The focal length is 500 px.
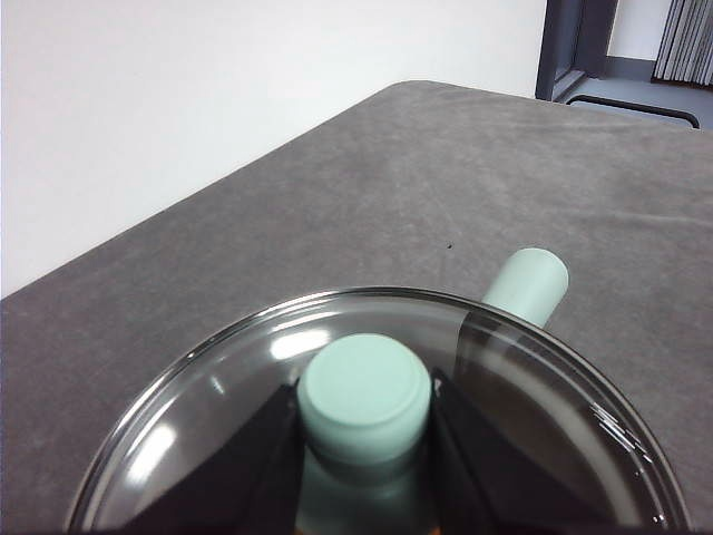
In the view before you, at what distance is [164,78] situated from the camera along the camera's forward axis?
1.616 feet

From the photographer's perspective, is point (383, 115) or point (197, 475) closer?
point (197, 475)

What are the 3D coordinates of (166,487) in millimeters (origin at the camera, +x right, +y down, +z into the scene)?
(-58, 64, 149)

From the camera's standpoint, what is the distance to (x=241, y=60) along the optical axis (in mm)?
557

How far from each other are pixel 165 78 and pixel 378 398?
1.582ft

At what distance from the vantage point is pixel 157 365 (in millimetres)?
368

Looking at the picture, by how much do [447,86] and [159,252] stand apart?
1.686 feet

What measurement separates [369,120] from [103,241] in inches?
14.66

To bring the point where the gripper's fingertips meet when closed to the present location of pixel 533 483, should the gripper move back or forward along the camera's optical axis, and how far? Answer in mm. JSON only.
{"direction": "back", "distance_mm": 48}

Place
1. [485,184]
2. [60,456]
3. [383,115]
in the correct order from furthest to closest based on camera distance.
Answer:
[383,115], [485,184], [60,456]

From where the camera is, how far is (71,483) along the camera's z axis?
0.986ft

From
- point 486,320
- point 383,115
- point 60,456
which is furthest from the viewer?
point 383,115

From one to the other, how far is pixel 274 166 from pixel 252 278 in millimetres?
208

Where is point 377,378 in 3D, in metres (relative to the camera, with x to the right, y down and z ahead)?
(0.003, 0.024, 0.112)

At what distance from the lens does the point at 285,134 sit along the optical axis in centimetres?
64.8

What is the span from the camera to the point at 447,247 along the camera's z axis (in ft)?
1.51

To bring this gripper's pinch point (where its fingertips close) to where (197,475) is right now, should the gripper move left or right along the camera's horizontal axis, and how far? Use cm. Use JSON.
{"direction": "left", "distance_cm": 2.7}

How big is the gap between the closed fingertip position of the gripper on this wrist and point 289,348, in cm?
7.6

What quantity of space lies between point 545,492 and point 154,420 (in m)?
0.13

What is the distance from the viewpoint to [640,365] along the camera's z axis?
346 mm

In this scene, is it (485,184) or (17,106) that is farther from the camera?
(485,184)

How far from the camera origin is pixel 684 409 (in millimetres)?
318

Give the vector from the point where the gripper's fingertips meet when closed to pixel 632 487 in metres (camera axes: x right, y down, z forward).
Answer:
(0.072, 0.031, 0.016)

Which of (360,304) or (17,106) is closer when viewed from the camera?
(360,304)

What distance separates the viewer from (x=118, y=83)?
0.46m

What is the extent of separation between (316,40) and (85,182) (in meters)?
0.33

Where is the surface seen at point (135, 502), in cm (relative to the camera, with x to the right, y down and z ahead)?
(-6.7, 6.8, 14.8)
